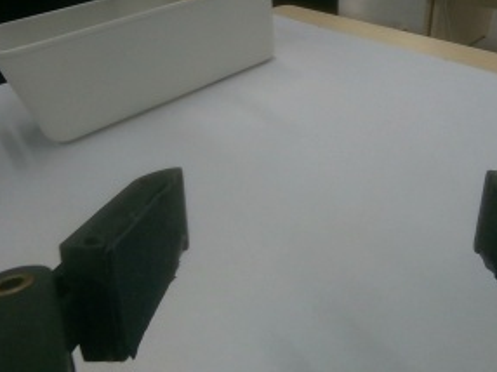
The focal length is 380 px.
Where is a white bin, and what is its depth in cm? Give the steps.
Position in the image: (96, 59)
Endpoints: (13, 87), (271, 23)
Size in pixels = √((271 − 13)² + (87 − 23)²) = 266 px
True size ≈ 25.7 cm
Distance from the camera = focal length × true size / size in pixels = 380 × 25.7 / 266 = 36.7 cm
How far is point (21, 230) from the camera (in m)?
0.270
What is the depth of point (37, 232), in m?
0.267
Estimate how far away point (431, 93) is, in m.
0.370
